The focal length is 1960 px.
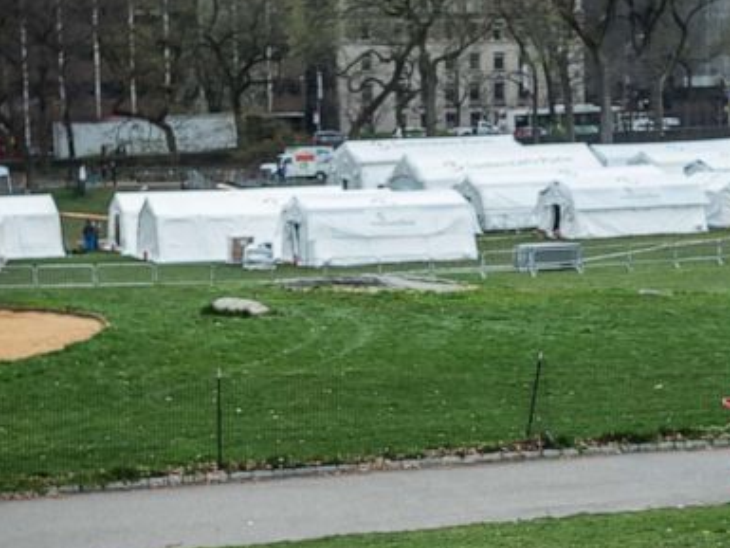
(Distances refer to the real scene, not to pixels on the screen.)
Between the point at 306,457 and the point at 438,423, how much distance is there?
2.59 metres

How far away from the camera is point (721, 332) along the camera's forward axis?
35.6 metres

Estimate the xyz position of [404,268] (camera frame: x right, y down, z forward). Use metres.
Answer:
(1.06, -0.15, 52.25)

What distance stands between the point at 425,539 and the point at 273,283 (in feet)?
85.8

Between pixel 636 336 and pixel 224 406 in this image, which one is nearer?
pixel 224 406

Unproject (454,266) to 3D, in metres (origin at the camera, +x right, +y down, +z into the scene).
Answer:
(2.36, -0.20, 52.21)

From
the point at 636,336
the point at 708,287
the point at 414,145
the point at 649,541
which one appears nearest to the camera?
the point at 649,541

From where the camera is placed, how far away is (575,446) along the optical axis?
1052 inches

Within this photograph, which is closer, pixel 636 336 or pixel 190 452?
pixel 190 452

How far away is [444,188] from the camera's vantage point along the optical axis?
219 feet

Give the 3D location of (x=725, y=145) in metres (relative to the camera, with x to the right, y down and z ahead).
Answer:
(13.76, -4.97, 74.54)

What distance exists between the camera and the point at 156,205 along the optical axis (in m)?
56.5

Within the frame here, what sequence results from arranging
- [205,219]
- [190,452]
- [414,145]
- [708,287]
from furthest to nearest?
[414,145]
[205,219]
[708,287]
[190,452]

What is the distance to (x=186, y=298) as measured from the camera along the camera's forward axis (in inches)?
1674

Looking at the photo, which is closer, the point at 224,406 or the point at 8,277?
the point at 224,406

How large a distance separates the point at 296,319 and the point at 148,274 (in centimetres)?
1395

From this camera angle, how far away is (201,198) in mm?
56791

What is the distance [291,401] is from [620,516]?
9.15 meters

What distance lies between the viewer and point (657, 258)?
5372cm

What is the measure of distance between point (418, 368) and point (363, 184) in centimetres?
4078

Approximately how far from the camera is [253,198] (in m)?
56.8

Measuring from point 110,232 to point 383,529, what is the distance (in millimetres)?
40137

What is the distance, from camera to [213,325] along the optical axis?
1456 inches
